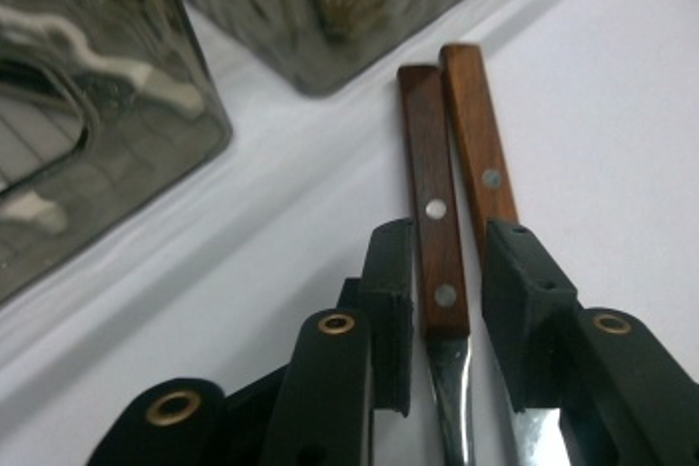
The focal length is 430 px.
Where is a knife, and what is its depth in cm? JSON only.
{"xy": [441, 281], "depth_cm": 12.1}
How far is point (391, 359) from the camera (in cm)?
7.6
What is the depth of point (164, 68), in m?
0.11
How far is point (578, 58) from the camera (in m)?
0.18
